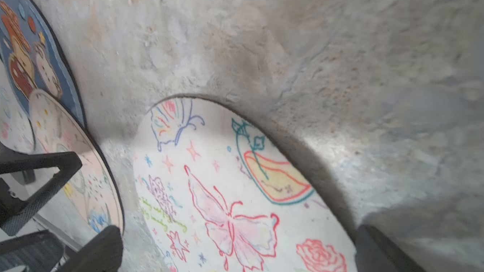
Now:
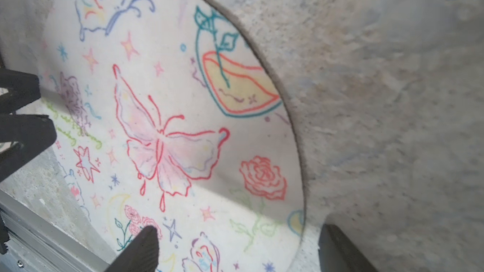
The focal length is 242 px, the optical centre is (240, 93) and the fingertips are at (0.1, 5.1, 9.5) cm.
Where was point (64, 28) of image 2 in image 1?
[147, 144]
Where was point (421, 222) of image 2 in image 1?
out of view
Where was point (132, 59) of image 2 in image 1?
[197, 160]
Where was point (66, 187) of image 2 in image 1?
[166, 267]
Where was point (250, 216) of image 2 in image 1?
out of view
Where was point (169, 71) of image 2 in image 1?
[224, 167]
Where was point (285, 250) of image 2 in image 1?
out of view
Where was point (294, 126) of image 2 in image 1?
[339, 207]
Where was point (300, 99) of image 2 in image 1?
[346, 179]
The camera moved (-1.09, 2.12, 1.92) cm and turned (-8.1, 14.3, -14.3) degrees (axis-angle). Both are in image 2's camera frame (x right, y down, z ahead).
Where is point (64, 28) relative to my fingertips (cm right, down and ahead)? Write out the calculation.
Same point in image 1: (147, 144)
Lens distortion: small, but non-square pixels can throw off triangulation
Depth: about 12.7 cm
Right of the camera: about -9.2 cm
Down from the camera: about -3.2 cm
Offset = (right, down, depth) - fingertips = (-9.2, -3.2, 12.7) - (0.1, 5.1, 9.5) = (-9.3, -8.3, 3.2) cm
If I closed now, would that point be between the fingertips? no
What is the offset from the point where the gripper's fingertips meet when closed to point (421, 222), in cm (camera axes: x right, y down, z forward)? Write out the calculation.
Same point in image 1: out of view, so can't triangulate
Depth: about 7.8 cm
Right of the camera: about 5.8 cm
Down from the camera: about 3.8 cm
Offset = (right, down, depth) - fingertips = (5.8, 3.8, 7.8) - (0.1, 5.1, 9.5) = (5.7, -1.3, -1.7) cm
If I closed now, would that point be between the fingertips? no
